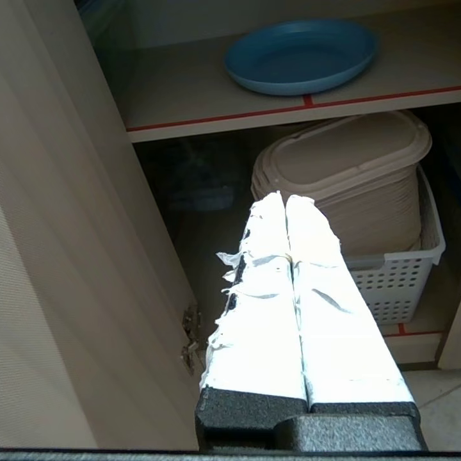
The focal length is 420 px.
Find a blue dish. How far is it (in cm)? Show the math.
Location: (301, 56)
Edges: (226, 66), (376, 48)
Size in the image = √((376 − 226)² + (66 − 48)²) = 151 px
Physical size ≈ 19.5 cm
Distance = focal length × physical size ÷ size in the image = 420 × 19.5 ÷ 151 = 54.2 cm
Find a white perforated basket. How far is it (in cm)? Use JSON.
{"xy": [390, 274], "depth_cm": 63.0}
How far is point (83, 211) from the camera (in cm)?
38.4
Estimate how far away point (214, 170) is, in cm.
107.6
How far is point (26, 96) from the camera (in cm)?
31.4
